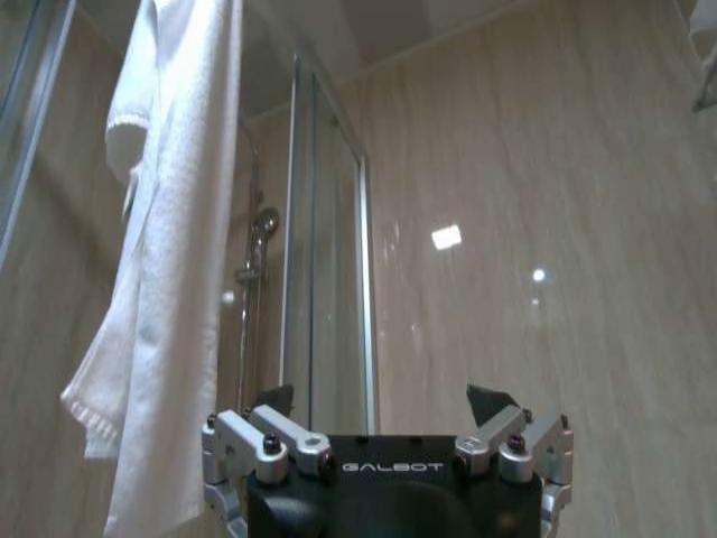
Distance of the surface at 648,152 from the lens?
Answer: About 1036 mm.
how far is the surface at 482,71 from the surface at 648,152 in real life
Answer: About 562 mm.
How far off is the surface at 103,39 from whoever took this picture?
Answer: About 1373 mm.
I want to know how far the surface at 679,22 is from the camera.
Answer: About 1120 mm.
